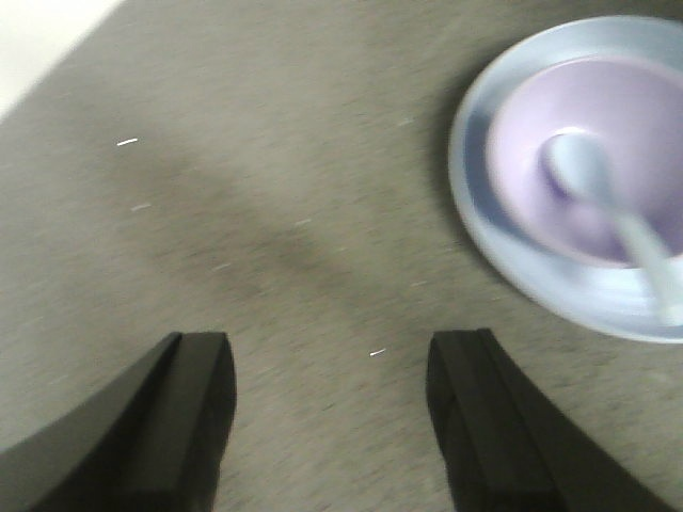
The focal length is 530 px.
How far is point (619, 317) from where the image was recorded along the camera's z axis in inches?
12.77

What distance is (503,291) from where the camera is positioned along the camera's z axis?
14.04 inches

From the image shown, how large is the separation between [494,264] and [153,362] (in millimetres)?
302

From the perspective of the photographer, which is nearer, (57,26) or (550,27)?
(550,27)

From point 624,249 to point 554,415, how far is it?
264mm

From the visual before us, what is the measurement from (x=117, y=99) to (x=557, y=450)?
45.5 centimetres

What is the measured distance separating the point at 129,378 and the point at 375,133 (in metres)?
0.337

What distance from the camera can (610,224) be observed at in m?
0.338

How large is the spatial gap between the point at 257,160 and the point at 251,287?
0.333ft

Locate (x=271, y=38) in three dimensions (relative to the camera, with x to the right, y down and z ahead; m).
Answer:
(-0.047, -0.165, 0.449)

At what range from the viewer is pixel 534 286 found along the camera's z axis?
1.086 feet

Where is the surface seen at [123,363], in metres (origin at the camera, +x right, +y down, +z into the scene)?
(-0.147, 0.093, 0.383)

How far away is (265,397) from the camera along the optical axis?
0.360m

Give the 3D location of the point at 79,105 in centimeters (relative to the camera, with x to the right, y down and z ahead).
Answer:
(-21.2, -11.0, 45.7)

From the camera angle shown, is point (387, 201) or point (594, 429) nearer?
point (594, 429)

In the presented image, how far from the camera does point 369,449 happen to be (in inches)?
13.37

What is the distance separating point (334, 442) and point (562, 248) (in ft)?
0.609

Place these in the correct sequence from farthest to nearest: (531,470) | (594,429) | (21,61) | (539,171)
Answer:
(21,61) > (539,171) > (594,429) > (531,470)

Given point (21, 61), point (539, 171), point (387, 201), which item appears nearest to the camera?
point (539, 171)

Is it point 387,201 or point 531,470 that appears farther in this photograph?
point 387,201

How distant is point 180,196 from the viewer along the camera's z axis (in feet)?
1.367

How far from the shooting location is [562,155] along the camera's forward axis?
361 mm

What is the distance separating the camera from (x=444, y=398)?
0.097 meters
